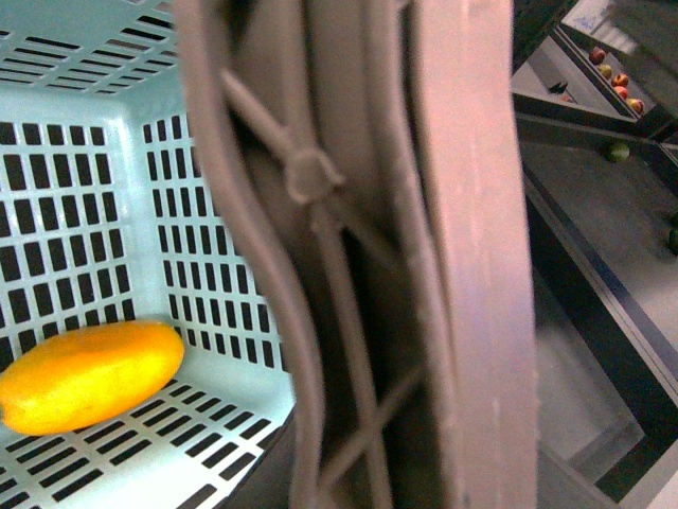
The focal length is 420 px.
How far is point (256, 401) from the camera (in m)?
0.277
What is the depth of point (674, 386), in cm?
68.7
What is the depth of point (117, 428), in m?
0.260
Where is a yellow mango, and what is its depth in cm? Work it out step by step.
Location: (83, 376)
Opposite edges: (75, 331), (105, 419)
Span in pixels = sqrt((105 - 75)^2 + (419 - 331)^2) = 93 px
True span ≈ 6.1 cm
Depth = focal length * true span / span in pixels = 420 * 6.1 / 93 = 27.5 cm
